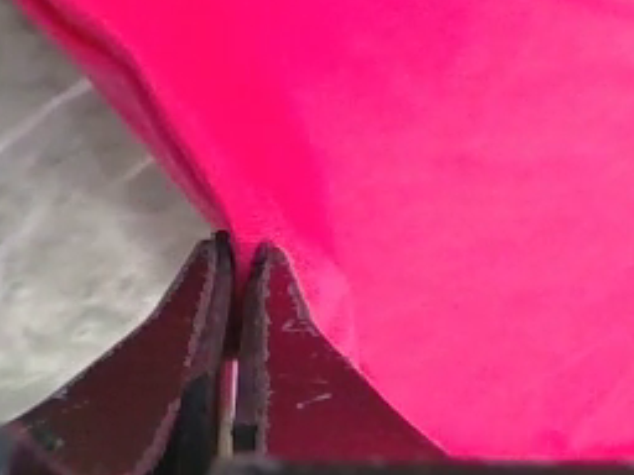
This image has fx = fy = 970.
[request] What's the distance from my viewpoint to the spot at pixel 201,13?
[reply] 21.6 cm.
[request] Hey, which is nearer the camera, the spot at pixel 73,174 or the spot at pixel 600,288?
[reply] The spot at pixel 73,174.
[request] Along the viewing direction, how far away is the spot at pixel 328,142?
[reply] 26.6 cm.
